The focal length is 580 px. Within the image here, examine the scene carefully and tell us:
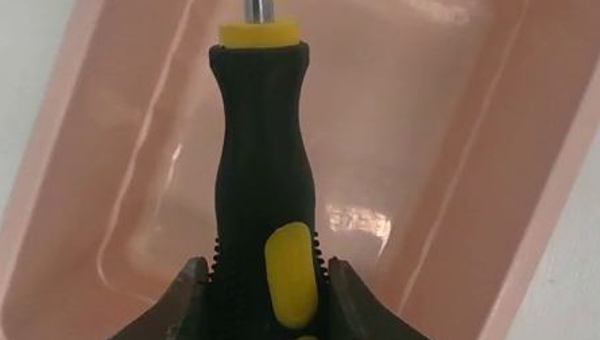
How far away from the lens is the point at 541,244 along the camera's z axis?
243mm

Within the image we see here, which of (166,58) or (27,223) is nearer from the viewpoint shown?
(27,223)

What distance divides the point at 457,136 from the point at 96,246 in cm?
22.7

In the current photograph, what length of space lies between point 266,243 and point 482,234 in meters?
0.189

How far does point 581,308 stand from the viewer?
0.380 meters

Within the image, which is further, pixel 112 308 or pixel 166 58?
pixel 166 58

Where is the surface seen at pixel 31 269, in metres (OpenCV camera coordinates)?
(-0.121, 0.045, 0.255)

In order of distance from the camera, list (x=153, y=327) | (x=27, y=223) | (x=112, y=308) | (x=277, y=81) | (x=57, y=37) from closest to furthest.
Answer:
(x=153, y=327), (x=277, y=81), (x=27, y=223), (x=112, y=308), (x=57, y=37)

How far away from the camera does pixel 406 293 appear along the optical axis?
0.358 meters

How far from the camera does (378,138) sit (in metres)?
0.372

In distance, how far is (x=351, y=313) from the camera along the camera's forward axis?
0.106m

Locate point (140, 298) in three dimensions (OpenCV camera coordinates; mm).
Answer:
(-99, 80, 355)

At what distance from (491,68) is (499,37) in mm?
19

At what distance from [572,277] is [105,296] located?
29.3 centimetres

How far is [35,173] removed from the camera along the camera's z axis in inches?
9.28

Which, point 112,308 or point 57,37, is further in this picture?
point 57,37

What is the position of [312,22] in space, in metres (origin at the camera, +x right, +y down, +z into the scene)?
(0.007, -0.092, 0.369)

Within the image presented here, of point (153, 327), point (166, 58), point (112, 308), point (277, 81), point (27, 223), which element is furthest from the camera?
point (166, 58)

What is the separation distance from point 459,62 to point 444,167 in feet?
0.218

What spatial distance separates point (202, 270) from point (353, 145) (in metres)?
0.246

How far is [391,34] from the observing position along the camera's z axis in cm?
37.0

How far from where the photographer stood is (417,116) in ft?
1.221

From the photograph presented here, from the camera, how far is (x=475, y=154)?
34.1 cm
